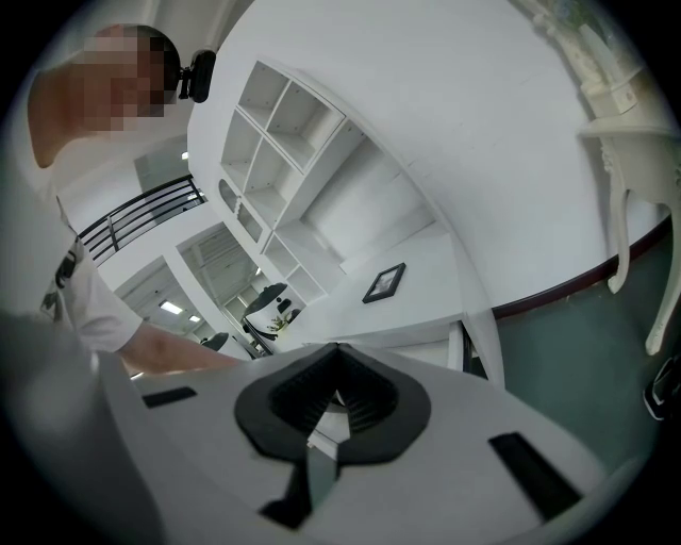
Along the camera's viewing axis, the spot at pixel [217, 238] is 2.458 m out.
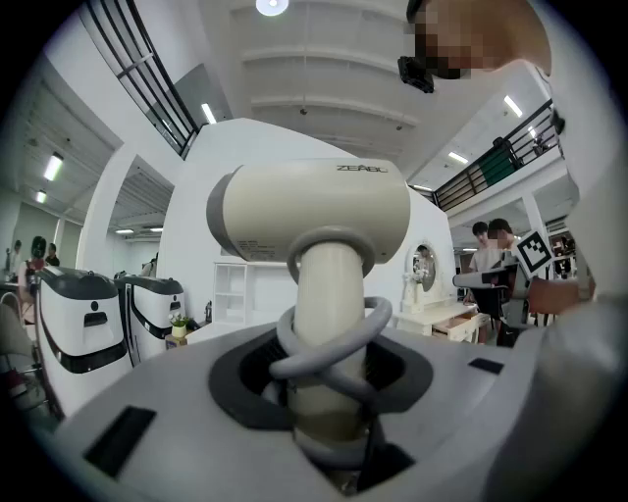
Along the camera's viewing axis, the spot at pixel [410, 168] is 5.219 m out.
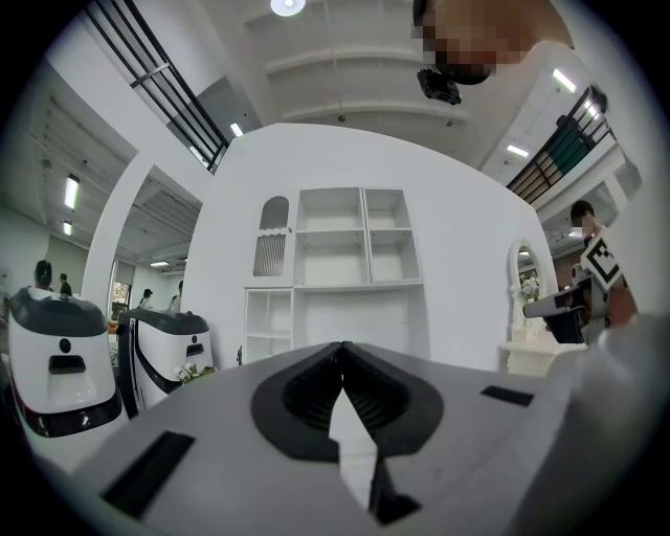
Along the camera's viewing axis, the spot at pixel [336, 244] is 1.058 m out.
